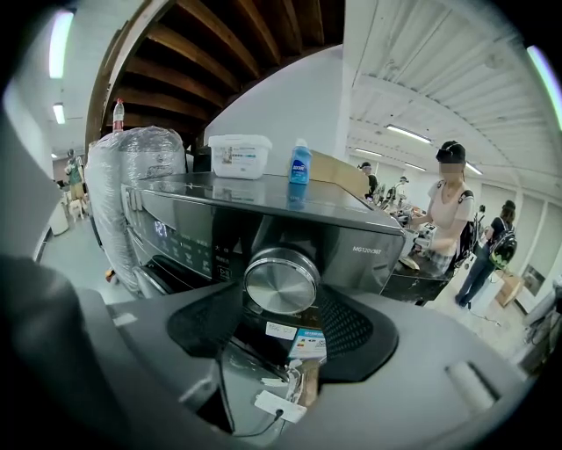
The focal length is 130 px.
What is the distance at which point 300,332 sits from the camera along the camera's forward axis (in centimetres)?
13.6

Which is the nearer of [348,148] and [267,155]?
[267,155]

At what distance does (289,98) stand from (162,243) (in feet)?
5.66

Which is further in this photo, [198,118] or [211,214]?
[198,118]

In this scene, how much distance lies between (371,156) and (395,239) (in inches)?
222.51

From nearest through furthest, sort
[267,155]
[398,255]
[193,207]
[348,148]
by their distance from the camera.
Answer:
[398,255]
[193,207]
[267,155]
[348,148]

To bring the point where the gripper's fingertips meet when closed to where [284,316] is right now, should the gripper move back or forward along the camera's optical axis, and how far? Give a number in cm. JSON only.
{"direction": "forward", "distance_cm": 2.6}

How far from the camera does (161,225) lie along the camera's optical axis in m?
0.14

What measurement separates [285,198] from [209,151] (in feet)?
4.05

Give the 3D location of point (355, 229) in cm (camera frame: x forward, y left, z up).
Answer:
(9.4, -5.7, -0.7)

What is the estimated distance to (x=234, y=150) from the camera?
0.29 metres

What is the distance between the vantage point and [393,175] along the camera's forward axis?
410.8cm

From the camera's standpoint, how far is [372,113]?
2.28m

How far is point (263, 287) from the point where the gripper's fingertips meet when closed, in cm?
0.9

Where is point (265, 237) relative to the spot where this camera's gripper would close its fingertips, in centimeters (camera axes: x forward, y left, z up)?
(0.3, 0.6, 3.9)

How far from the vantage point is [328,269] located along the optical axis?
0.10 m

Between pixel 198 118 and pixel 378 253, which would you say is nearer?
pixel 378 253

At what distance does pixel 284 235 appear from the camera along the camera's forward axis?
106 millimetres

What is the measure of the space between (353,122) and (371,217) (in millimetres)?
4582

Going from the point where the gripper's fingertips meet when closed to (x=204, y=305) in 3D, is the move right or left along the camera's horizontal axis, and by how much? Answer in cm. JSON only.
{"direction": "left", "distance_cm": 3.2}

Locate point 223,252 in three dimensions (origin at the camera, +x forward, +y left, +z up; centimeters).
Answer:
(12.4, 5.8, -3.2)

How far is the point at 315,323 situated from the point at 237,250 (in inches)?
4.80

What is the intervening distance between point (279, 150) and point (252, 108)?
2.083 feet

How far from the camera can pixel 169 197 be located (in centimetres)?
12.9

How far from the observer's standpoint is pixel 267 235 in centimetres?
10.9

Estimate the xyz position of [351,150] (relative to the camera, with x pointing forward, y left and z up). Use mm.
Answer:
(4404, -2690, 2679)

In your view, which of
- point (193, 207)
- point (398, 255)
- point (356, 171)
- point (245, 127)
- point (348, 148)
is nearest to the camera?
point (398, 255)
